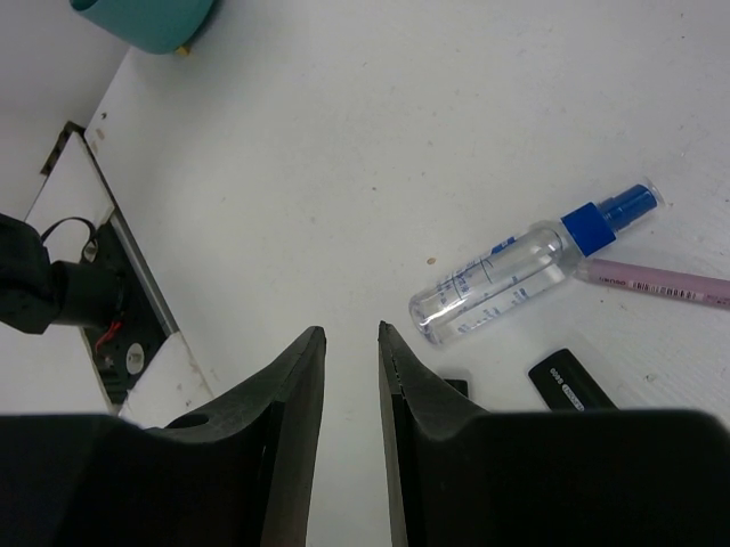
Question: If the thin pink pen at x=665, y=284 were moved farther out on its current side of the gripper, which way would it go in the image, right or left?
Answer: Right.

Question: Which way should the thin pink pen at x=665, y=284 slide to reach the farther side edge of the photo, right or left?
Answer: Left.

